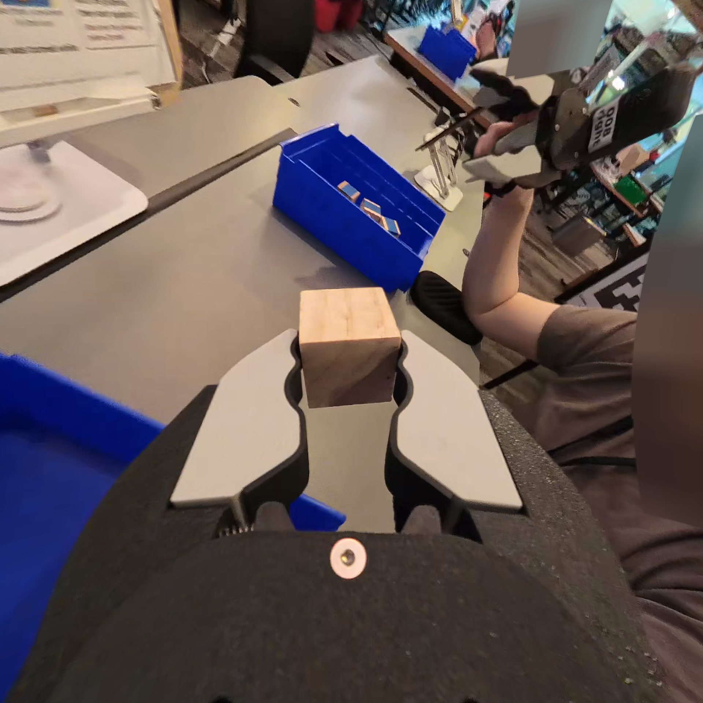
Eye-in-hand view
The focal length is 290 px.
Please report the distance between the lens and the spot at x=339, y=83.
Answer:
1061 millimetres.
Which one's nearer, the spot at x=645, y=194 or the spot at x=38, y=421?
Answer:
The spot at x=38, y=421.
How much distance separates the camera from the spot at x=80, y=643?
Answer:
43 millimetres.
